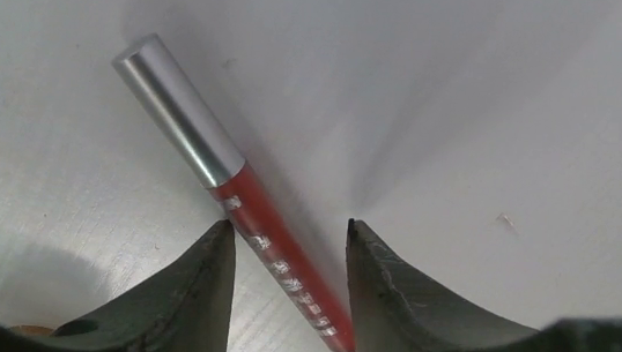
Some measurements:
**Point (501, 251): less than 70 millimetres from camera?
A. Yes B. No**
B. No

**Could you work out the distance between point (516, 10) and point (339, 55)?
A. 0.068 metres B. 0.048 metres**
B. 0.048 metres

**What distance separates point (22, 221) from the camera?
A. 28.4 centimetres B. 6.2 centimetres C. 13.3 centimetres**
C. 13.3 centimetres

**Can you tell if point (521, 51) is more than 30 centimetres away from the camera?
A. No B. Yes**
A. No

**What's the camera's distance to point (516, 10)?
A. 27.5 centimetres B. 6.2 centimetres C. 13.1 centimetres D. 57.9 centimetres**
C. 13.1 centimetres

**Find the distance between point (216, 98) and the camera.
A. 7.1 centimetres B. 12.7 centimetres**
B. 12.7 centimetres

